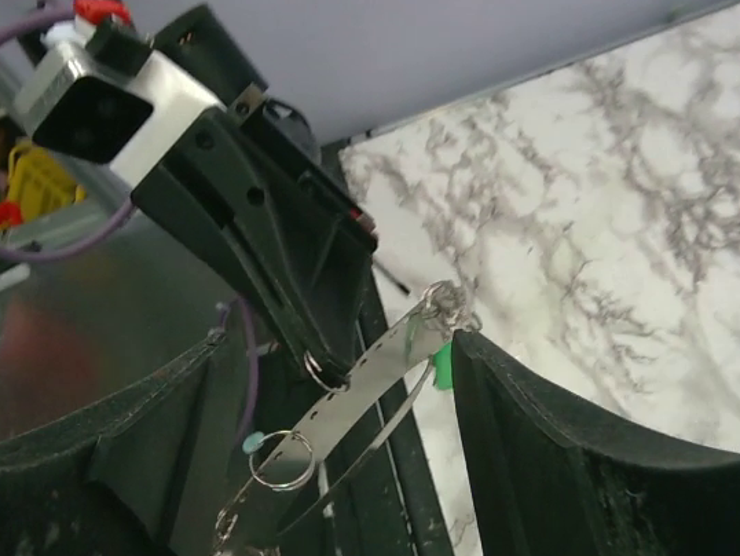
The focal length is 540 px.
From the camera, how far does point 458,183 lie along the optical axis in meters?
0.654

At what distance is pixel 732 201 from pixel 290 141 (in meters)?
0.494

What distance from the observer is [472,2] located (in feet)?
2.253

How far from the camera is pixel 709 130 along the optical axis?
59.9 centimetres

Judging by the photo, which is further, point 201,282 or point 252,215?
point 201,282

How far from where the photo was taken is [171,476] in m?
0.096

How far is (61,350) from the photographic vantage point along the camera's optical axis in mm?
673

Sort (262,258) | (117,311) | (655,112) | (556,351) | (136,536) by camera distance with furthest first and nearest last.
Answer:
(117,311) → (655,112) → (556,351) → (262,258) → (136,536)

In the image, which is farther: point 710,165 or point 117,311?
point 117,311

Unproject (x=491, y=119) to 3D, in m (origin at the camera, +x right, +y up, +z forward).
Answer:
(0.159, 0.207, 0.702)

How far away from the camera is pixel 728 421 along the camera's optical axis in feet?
1.415

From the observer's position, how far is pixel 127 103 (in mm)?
225

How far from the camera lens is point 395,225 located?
0.644 meters

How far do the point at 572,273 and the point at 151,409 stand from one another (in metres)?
0.515

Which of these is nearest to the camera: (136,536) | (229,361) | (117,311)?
(136,536)

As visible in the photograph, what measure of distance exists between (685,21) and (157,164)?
2.529ft

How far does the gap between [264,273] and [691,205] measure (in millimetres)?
504

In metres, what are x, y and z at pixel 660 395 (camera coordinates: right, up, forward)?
(0.247, -0.100, 0.456)

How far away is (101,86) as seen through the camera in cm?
21.4

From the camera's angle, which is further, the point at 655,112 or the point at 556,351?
the point at 655,112

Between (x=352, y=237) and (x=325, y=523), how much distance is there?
316 millimetres

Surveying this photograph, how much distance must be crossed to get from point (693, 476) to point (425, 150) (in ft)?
2.247

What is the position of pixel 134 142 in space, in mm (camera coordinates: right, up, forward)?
(-105, 61, 238)
